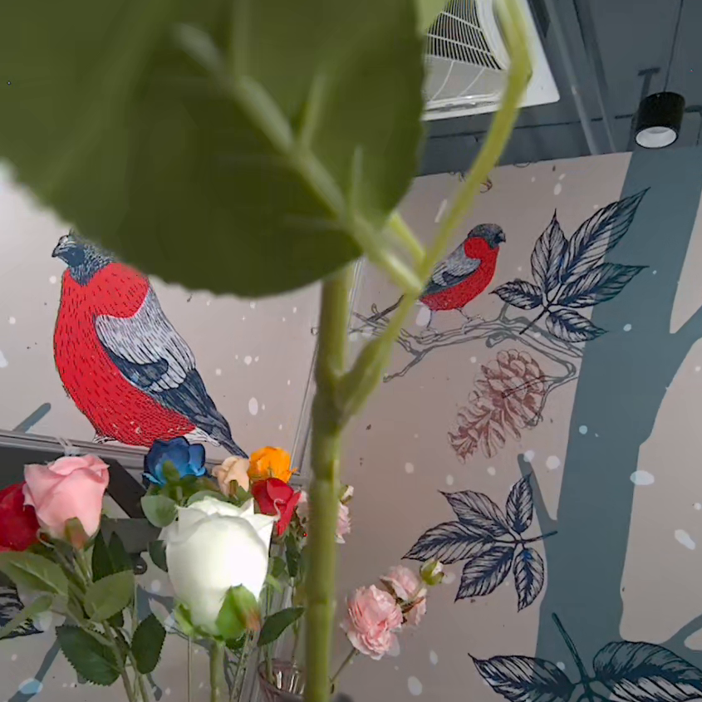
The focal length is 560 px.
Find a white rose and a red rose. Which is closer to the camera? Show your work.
White rose: pixel (217, 537), depth ≈ 24.9 cm
Red rose: pixel (7, 530), depth ≈ 39.3 cm
Comparison: 24.9 < 39.3
Closer to the camera: white rose
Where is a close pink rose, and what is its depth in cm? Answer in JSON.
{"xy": [67, 485], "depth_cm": 38.1}
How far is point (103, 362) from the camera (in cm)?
68.4
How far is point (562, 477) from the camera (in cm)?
74.0
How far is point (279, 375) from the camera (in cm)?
93.7
